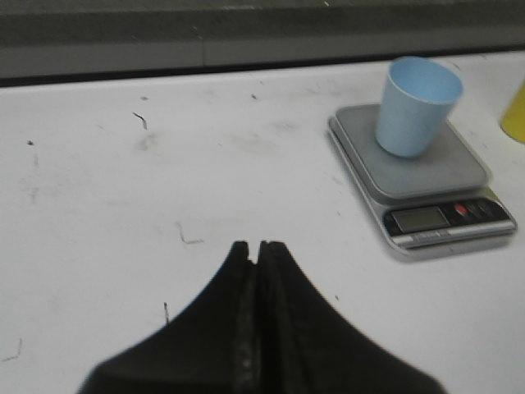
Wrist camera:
Q1. If the cup were pushed to the left in the image, would it end up nearer the photo's centre?
A1. yes

Q2. To look directly at the cup, should a person facing the camera head-on turn left or right?
A2. left

Q3. Which half of the picture would contain the scale at <432, 204>, right or left, after a flip that keeps the left and right edges where they are?
A3. right

